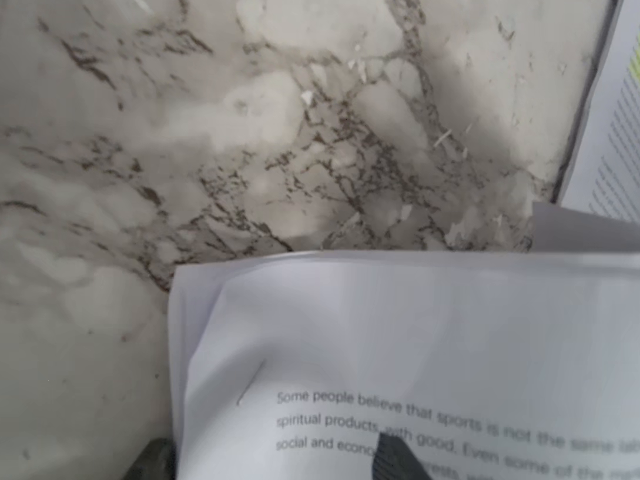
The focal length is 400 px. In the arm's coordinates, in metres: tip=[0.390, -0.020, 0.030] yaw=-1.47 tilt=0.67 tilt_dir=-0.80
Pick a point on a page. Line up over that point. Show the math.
Page: at (637, 177)
Spot straight below the gripper: (255, 442)
Gap right in the image ≈ 0.258 m
Gap up in the image ≈ 0.070 m
Image right, in the arm's axes = (cos(yaw), sin(yaw)) = (cos(-1.47), sin(-1.47)) = (0.101, -0.995)
Image up, in the arm's axes = (-sin(yaw), cos(yaw)) = (0.995, 0.101)
Move = gap right × image right + gap up × image up = 0.258 × (0.101, -0.995) + 0.070 × (0.995, 0.101) = (0.096, -0.250) m
Target = tip + move = (0.390, -0.020) + (0.096, -0.250) = (0.486, -0.270) m
Distance to move = √(0.096² + (-0.250)²) = 0.268 m
Lined up to begin with (within 0.02 m)? 0.268 ≥ 0.02, so no
